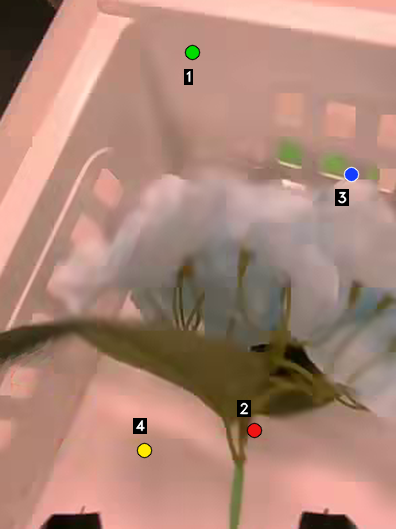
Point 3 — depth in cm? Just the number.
28.1
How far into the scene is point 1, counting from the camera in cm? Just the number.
24.7
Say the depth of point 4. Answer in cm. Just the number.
28.9
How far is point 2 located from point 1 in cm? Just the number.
19.3
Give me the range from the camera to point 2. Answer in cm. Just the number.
27.9
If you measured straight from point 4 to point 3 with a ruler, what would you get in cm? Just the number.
18.6
